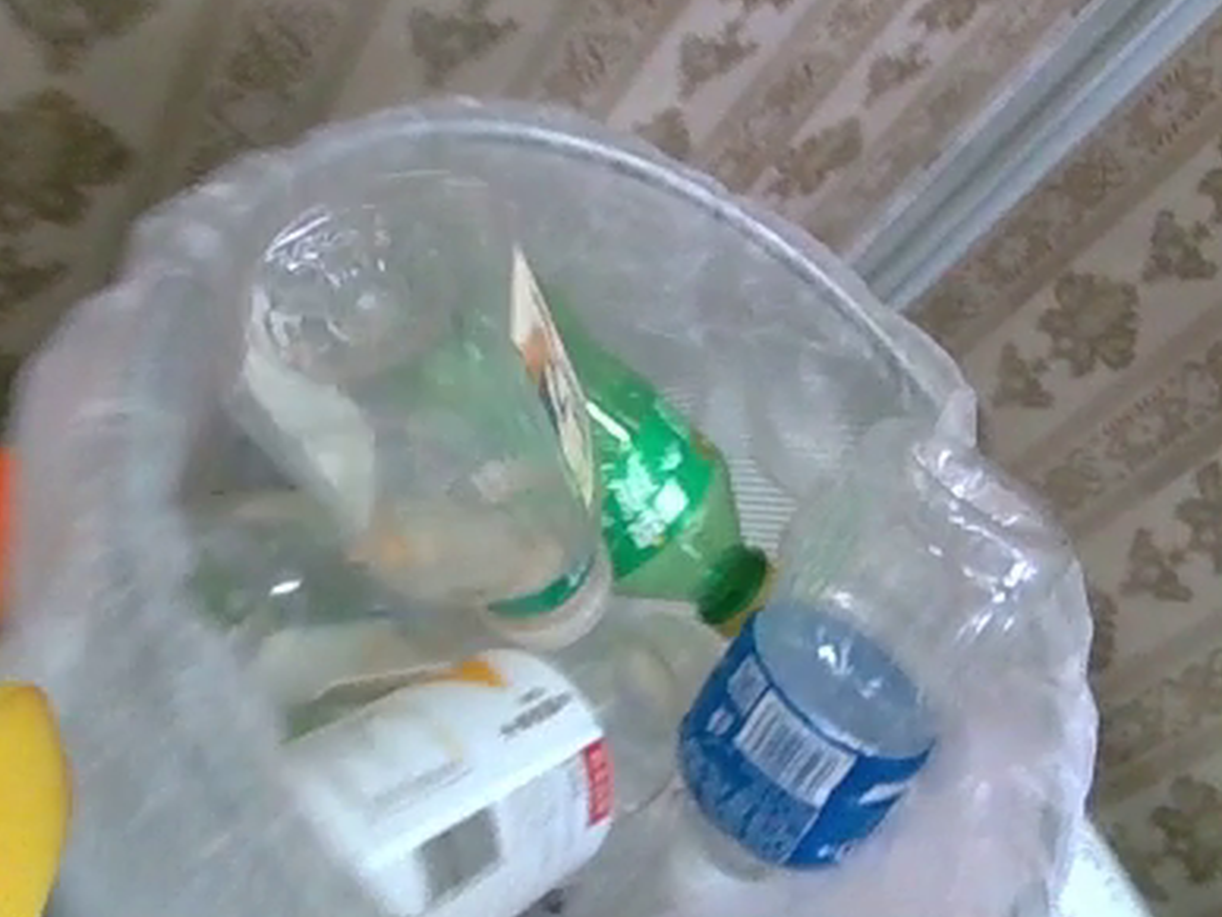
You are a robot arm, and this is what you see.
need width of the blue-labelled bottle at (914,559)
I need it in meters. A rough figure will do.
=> about 0.06 m
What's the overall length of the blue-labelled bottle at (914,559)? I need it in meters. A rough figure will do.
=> about 0.13 m
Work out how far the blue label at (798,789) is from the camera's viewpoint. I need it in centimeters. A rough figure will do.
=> about 33 cm
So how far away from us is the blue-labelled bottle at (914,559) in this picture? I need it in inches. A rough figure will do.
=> about 14 in
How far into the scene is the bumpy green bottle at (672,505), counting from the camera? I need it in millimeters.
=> about 383 mm
